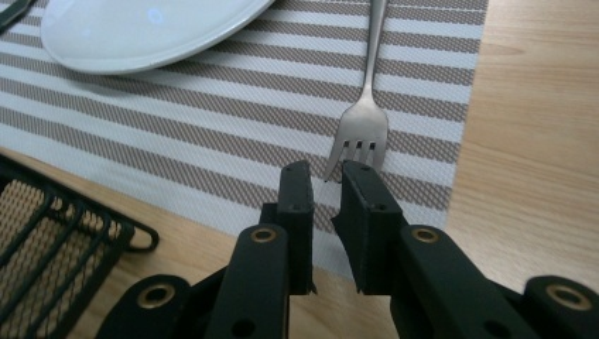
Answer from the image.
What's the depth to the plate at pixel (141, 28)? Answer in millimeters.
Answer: 221 mm
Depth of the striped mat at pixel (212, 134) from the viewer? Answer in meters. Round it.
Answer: 0.16 m
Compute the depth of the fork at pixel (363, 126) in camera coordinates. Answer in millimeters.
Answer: 146 mm
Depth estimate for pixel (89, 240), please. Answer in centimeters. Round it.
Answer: 14 cm
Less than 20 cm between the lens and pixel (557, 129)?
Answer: Yes
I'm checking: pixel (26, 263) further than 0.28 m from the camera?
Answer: No
